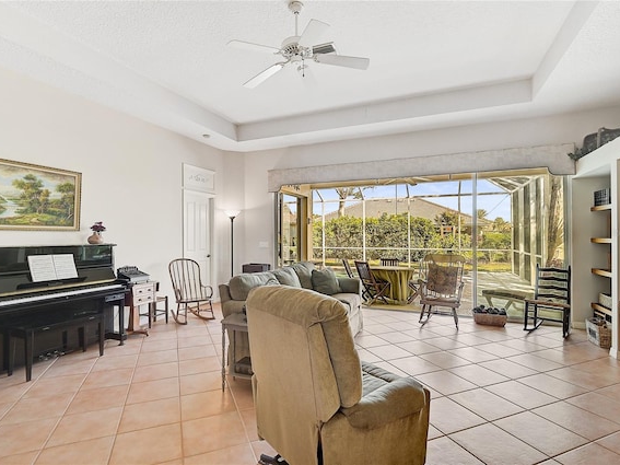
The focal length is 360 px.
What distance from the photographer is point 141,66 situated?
161 inches

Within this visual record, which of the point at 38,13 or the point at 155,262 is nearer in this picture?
the point at 38,13

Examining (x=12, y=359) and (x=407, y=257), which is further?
(x=407, y=257)

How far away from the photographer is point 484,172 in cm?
549

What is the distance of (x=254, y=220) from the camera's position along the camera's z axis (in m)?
7.05

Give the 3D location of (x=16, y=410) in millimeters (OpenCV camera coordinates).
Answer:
(-2181, 1326, 2609)

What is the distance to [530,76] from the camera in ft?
14.7

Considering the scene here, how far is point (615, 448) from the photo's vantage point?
222 centimetres

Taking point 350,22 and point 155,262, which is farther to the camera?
point 155,262

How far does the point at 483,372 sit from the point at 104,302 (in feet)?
13.3

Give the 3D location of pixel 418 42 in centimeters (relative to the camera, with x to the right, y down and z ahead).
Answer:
(109, -192, 365)

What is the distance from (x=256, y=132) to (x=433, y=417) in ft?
16.7

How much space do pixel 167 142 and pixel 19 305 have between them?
3.29 m

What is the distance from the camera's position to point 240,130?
633 centimetres

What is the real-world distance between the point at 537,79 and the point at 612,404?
11.5 feet

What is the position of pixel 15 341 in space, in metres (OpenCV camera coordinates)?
(-2.84, 1.05, 3.38)

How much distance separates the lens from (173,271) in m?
5.73

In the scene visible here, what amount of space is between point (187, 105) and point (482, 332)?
17.0 feet

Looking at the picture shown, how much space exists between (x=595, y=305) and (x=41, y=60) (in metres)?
6.93

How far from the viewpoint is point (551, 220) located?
5.29m

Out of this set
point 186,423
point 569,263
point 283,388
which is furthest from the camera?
point 569,263

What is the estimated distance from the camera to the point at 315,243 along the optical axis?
365 inches

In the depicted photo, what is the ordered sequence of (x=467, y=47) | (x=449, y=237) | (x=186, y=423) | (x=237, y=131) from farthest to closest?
(x=449, y=237)
(x=237, y=131)
(x=467, y=47)
(x=186, y=423)
